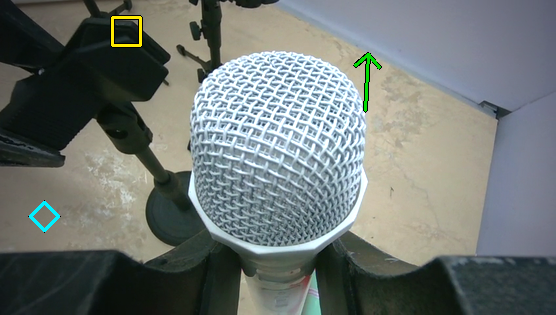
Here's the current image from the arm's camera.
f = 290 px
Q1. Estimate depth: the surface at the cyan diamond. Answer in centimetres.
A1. 38.2 cm

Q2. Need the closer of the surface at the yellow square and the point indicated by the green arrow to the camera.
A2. the surface at the yellow square

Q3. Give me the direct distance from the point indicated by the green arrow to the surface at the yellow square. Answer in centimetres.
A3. 55.0 cm

